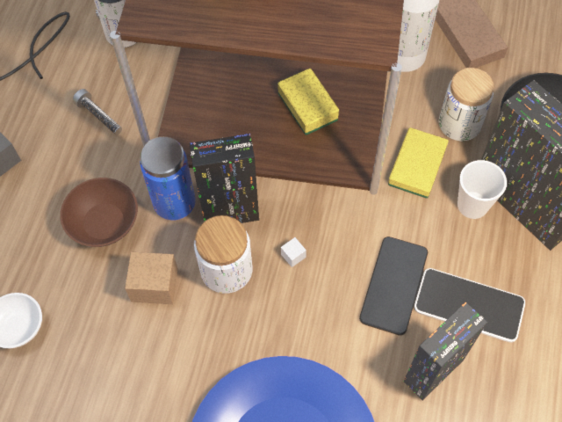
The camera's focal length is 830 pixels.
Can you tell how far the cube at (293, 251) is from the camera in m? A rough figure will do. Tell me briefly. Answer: 1.2 metres from the camera.
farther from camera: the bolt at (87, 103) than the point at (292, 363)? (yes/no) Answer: yes
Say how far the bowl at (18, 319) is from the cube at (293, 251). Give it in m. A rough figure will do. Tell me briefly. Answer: It comes to 0.4 metres.
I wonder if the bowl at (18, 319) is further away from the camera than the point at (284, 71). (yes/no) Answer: no
